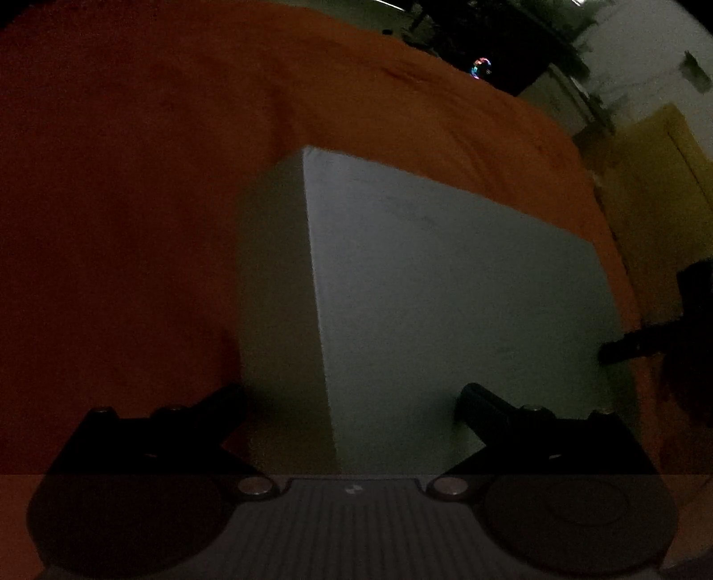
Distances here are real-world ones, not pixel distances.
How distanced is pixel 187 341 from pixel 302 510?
198 millimetres

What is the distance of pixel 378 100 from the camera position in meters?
0.417

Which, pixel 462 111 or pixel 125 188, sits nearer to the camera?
pixel 125 188

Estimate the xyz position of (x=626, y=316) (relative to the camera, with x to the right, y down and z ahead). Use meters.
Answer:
(0.622, 0.013, 0.592)

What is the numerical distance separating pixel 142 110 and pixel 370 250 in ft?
1.041

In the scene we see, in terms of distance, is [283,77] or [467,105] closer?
[283,77]

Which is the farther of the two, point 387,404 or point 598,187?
point 598,187

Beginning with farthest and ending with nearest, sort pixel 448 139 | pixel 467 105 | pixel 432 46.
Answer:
pixel 432 46
pixel 467 105
pixel 448 139

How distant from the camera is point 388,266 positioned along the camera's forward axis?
136 millimetres

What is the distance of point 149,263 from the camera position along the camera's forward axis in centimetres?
21.9

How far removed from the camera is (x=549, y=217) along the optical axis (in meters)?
0.522

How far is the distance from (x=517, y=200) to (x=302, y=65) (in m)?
0.393

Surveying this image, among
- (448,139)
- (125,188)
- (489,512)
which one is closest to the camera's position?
(489,512)

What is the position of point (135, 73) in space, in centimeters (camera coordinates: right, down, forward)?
(-26.7, -28.4, 25.9)

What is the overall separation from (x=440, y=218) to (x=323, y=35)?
528 millimetres

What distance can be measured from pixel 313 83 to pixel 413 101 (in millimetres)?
172

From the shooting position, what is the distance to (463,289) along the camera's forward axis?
0.151 m

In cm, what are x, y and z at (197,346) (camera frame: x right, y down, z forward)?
(-11.4, 2.6, 21.9)

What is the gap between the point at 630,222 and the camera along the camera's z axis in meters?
0.812

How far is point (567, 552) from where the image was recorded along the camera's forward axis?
0.116 feet

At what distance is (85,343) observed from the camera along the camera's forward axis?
0.180 meters

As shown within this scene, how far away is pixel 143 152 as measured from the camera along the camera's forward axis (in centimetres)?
24.1
